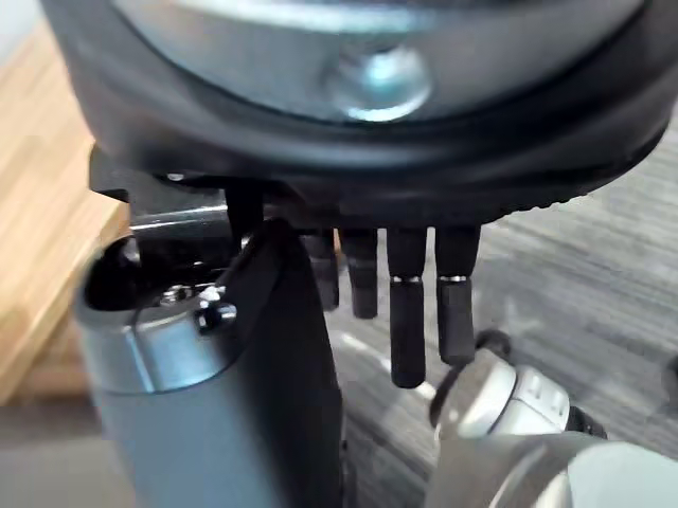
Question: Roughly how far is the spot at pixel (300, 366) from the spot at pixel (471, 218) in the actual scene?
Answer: about 5.3 centimeters

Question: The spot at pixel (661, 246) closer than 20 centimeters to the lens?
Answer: no

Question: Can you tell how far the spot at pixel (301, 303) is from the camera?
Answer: about 7.1 centimeters

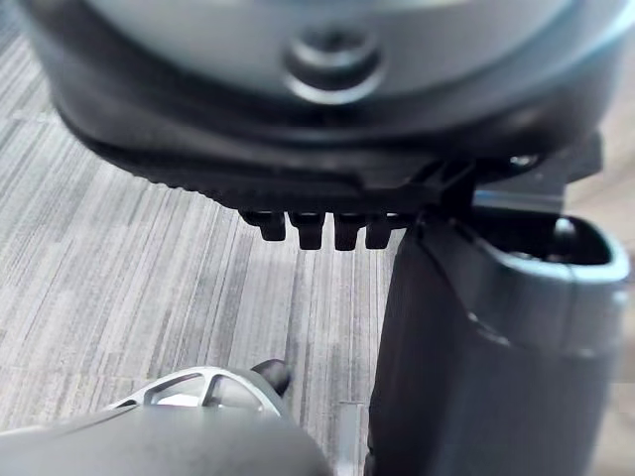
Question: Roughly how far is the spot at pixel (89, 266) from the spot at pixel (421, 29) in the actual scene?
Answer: about 77.1 centimeters

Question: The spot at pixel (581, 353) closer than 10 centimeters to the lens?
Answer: yes

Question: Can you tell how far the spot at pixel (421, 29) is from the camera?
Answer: about 4.0 centimeters

